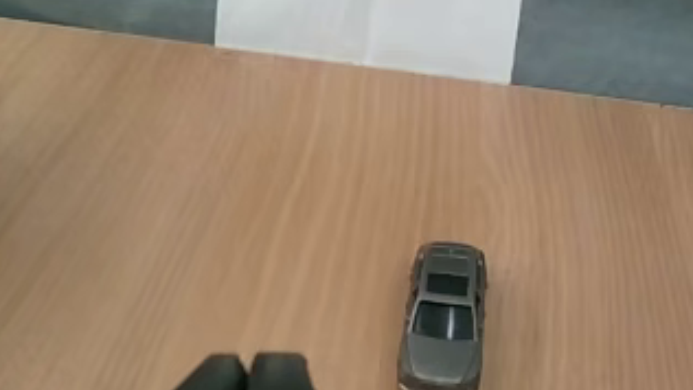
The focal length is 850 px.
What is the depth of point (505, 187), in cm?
37.0
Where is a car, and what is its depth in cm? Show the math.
Pixel: (444, 323)
Opposite edges: (404, 320), (483, 325)
Apparent size = sqrt((483 - 404)**2 + (325 - 320)**2) = 79 px
Physical size ~ 2.5 cm
Distance from the camera = focal length * physical size / apparent size = 850 * 2.5 / 79 = 26.9 cm
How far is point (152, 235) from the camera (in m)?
0.328
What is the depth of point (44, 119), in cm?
38.8
